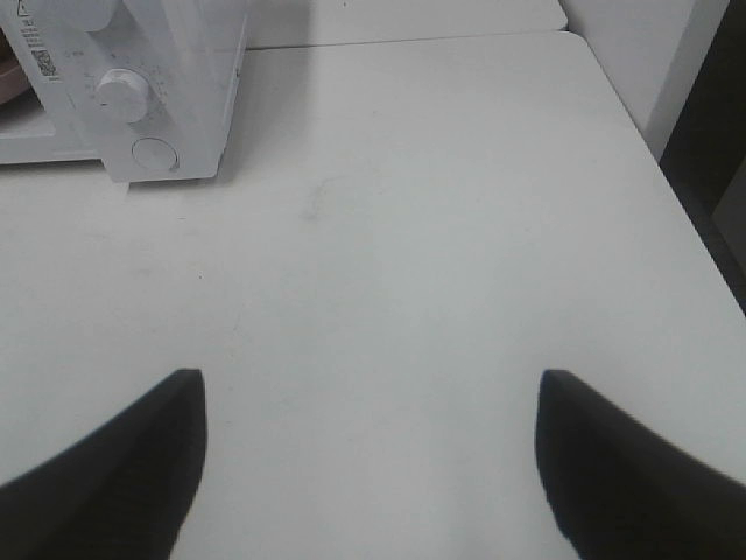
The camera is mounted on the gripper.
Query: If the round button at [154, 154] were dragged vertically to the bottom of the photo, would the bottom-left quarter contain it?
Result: yes
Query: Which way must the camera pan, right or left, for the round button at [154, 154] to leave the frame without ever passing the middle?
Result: right
